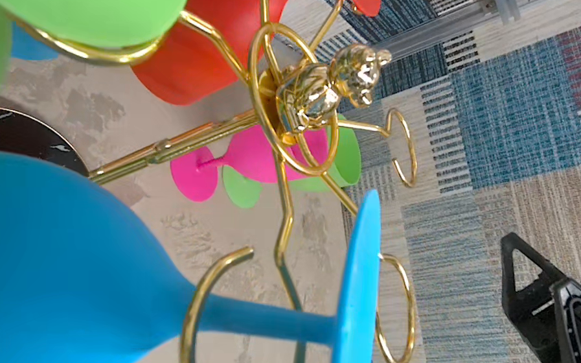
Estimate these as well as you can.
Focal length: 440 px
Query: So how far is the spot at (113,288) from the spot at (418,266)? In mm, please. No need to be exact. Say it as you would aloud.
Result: seven hundred fifty-three millimetres
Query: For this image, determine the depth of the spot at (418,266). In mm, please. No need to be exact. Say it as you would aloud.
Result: eight hundred eleven millimetres
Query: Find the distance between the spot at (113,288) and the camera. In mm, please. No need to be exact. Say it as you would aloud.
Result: one hundred twenty-eight millimetres
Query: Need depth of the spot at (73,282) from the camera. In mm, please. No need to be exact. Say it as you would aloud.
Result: one hundred twenty-six millimetres
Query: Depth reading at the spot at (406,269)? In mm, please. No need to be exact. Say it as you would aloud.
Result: eight hundred twenty-three millimetres
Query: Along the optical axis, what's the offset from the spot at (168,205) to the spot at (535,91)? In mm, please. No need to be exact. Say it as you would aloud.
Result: two hundred six millimetres
